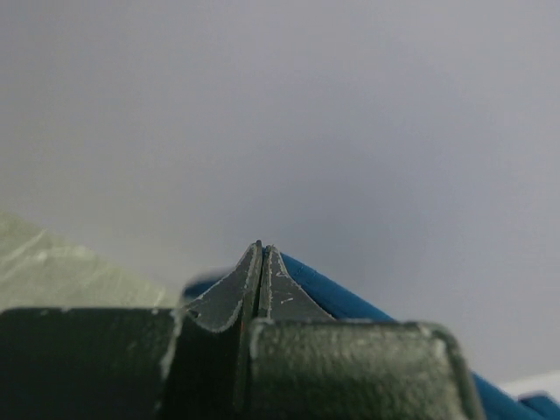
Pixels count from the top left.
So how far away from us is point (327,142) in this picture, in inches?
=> around 16.5 in
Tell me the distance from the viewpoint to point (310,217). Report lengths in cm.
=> around 50.5 cm
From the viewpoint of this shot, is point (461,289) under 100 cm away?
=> yep
